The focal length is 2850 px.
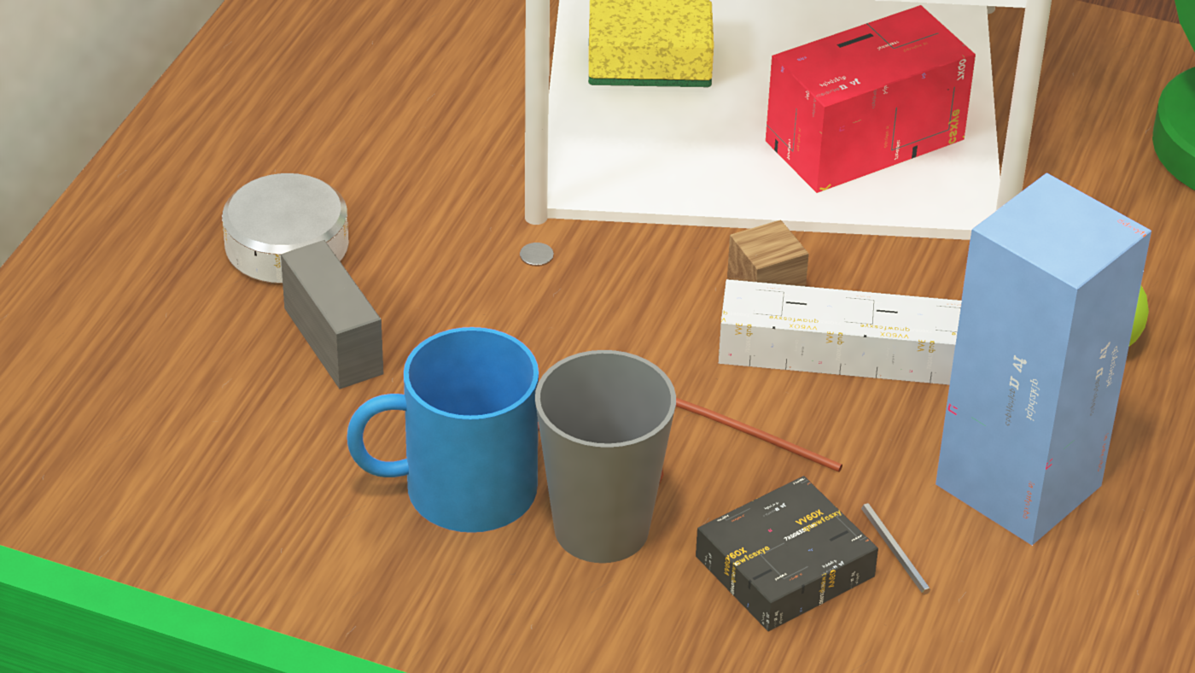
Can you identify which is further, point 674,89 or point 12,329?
point 674,89

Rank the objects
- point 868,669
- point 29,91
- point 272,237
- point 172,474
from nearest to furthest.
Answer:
point 868,669
point 172,474
point 272,237
point 29,91

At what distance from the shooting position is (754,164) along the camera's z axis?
2039 mm

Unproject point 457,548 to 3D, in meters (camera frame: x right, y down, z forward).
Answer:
(-0.086, 0.131, 1.766)

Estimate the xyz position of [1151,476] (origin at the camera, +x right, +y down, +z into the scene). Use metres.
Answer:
(0.354, 0.090, 1.825)

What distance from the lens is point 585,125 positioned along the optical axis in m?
2.07

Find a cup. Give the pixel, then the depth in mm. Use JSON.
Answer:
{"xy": [603, 476], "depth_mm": 1695}

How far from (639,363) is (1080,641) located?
1.030 ft

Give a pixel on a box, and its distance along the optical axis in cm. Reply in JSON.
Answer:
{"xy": [786, 553], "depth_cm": 173.2}

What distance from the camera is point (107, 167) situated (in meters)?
2.04

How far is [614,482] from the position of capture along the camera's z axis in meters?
1.70

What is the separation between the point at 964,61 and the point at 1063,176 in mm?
117

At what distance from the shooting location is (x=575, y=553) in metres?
1.76

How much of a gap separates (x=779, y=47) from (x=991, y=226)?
503 mm

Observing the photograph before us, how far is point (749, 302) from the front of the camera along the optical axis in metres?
1.89

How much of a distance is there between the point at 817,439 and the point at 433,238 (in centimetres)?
32.2

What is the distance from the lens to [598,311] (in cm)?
193.2

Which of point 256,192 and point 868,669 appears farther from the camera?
point 256,192

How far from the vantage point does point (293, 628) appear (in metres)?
1.72
